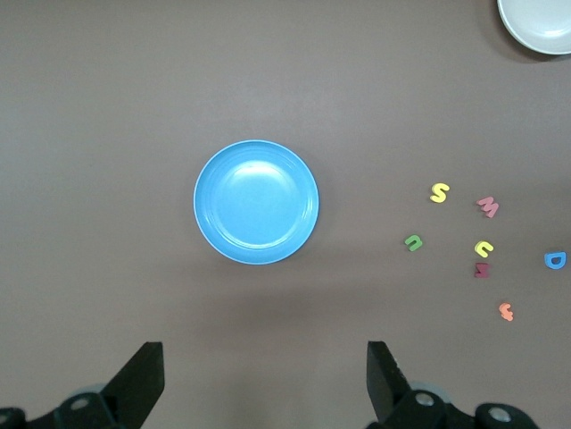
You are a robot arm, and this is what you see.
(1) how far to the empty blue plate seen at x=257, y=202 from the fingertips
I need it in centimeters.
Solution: 41.0
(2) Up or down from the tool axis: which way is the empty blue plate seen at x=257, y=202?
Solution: up
